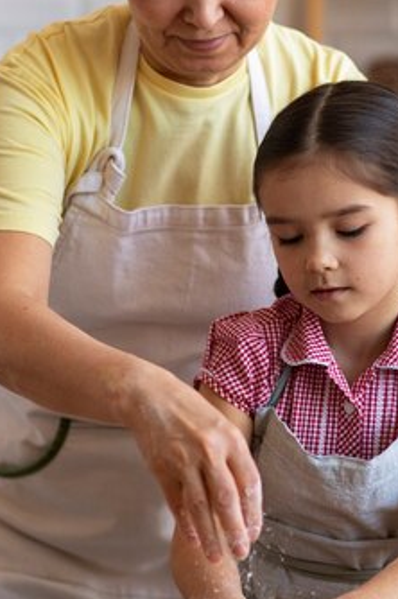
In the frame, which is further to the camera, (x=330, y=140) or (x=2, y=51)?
(x=2, y=51)

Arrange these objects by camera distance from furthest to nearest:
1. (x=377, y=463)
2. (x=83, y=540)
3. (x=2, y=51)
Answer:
(x=2, y=51) → (x=83, y=540) → (x=377, y=463)

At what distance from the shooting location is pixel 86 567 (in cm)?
209

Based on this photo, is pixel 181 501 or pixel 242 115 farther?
pixel 242 115

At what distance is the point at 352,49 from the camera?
3.84 metres

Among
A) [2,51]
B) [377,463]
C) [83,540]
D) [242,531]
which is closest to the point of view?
[242,531]

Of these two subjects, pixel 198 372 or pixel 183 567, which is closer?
pixel 183 567

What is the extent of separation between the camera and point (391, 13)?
3831mm

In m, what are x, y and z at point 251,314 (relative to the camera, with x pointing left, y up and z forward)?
(-0.06, -0.02, 1.84)

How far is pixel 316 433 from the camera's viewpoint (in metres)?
1.75

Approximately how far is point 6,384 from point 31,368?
69 millimetres

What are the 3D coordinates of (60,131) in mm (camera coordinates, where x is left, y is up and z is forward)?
(149, 180, 1871)

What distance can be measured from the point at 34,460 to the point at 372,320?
0.51 m

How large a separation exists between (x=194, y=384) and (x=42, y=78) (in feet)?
1.21

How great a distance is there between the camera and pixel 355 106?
178 centimetres

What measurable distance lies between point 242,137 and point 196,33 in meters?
0.20

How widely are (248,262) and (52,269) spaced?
0.22 meters

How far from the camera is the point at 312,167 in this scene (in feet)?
5.70

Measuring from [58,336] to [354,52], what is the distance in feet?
7.83

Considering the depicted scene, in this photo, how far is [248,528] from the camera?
1.42 m

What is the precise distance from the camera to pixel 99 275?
198 centimetres

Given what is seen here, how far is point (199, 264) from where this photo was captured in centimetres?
198

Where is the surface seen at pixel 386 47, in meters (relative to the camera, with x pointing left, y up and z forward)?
(-0.41, 0.56, 3.84)
